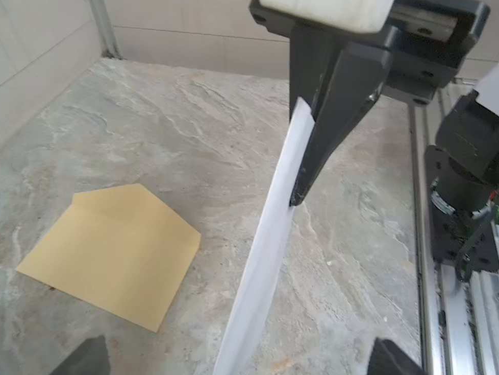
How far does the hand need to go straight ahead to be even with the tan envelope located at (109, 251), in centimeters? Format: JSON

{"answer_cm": 30.6}

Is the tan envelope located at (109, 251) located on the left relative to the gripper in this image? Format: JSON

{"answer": true}

